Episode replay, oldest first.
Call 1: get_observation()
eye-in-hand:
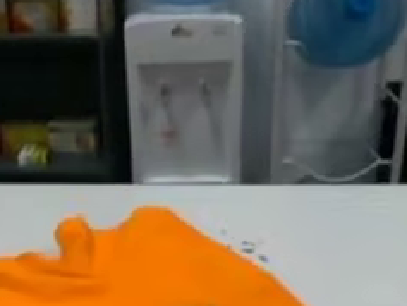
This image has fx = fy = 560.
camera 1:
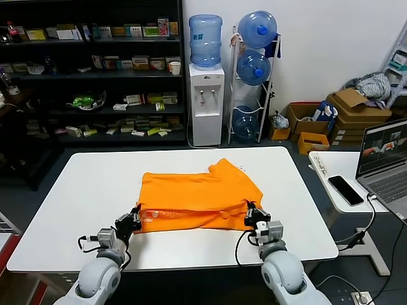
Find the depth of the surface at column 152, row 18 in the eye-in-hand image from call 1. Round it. Approximately 145 centimeters.
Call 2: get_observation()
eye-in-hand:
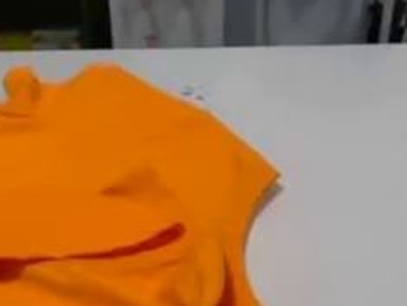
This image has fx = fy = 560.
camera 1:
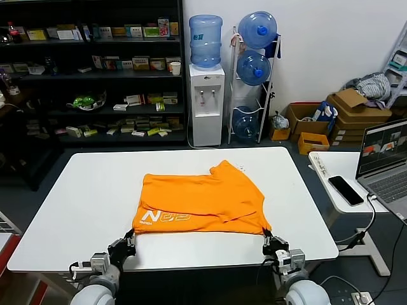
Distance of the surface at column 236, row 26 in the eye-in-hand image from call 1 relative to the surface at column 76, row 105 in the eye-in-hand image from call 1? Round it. Approximately 67 centimeters.
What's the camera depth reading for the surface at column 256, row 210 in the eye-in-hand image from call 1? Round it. Approximately 57 centimeters.
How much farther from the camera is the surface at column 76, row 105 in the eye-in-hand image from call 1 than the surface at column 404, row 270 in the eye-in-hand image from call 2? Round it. 157 centimeters.
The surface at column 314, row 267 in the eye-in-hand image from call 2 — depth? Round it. Approximately 29 centimeters.
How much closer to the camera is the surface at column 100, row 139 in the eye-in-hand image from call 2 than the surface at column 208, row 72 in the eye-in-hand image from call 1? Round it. 105 centimeters.
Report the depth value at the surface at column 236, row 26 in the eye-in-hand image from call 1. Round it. Approximately 143 centimeters.
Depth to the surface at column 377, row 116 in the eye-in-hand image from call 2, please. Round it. Approximately 47 centimeters.
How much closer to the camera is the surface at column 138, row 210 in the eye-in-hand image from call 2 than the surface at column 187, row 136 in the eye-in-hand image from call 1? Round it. 122 centimeters.
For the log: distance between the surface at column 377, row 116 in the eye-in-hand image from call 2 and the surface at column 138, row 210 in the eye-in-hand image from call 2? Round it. Approximately 23 centimeters.
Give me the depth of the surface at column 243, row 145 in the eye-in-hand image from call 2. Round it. Approximately 39 centimeters.
